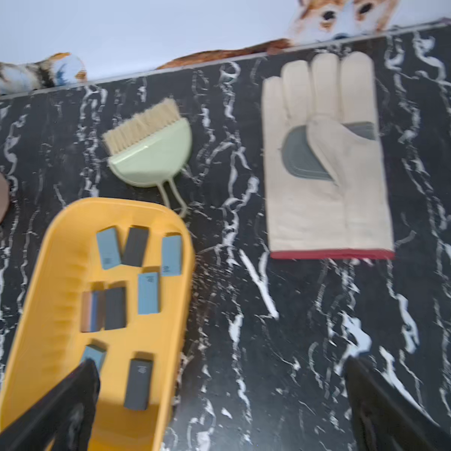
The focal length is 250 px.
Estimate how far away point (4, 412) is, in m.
0.241
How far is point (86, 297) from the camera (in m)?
0.304
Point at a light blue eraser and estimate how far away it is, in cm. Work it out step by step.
Position in the image: (107, 241)
Edges: (105, 229), (111, 267)
Span in pixels = √((111 − 105)² + (267 − 229)²) = 38 px
True span ≈ 4.6 cm
Distance = focal length × true span / span in pixels = 250 × 4.6 / 38 = 30.3 cm
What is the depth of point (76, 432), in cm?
7.9
